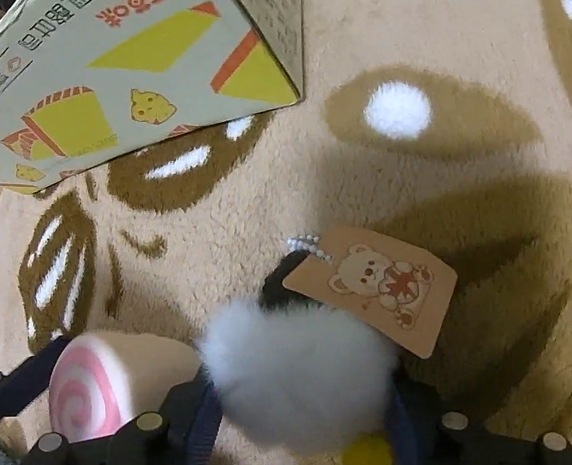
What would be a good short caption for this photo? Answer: Fluffy white item on a patterned blanket
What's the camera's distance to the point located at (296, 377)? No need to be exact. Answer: 9 cm
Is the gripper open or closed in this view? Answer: Open, around the fluffy item
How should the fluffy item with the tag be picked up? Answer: Grip its soft body gently and avoid pulling on the tag or its bead chain.
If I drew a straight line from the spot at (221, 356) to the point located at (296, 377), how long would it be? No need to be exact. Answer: 2 cm
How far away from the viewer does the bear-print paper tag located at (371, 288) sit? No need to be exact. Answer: 10 cm
